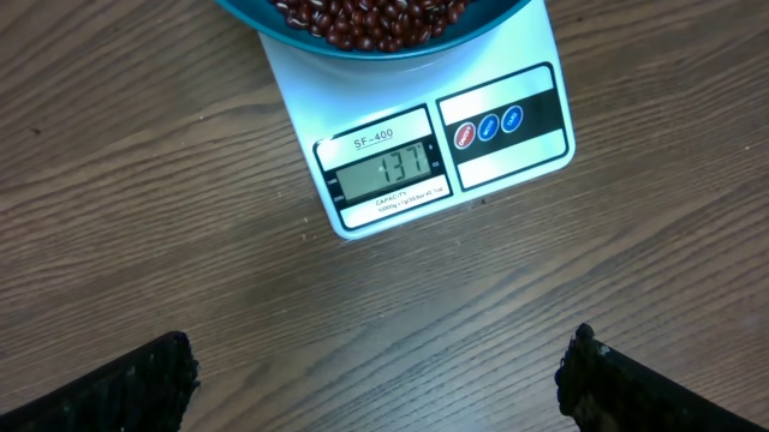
The side-to-side move that centers the gripper on the white scale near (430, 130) is 1.0 inches right.
Relative to where the jaws point in the wrist view, the white scale is 0.7 inches up.
From the lens, the white scale is about 8.7 inches away.
